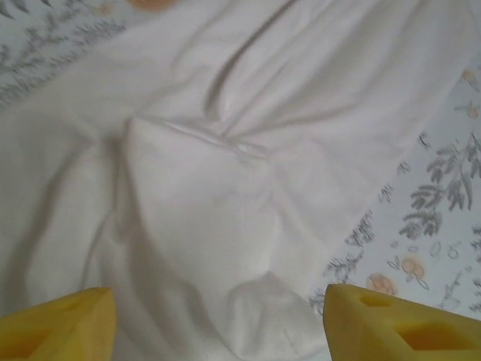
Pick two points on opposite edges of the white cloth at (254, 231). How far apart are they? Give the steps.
True span ≈ 26.0 cm
Edge pixels: (138, 27), (320, 345)
Span in pixels = √((320 - 138)² + (345 - 27)²) = 366 px
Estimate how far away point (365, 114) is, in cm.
26.8
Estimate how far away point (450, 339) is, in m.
0.07
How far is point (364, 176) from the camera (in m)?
0.25
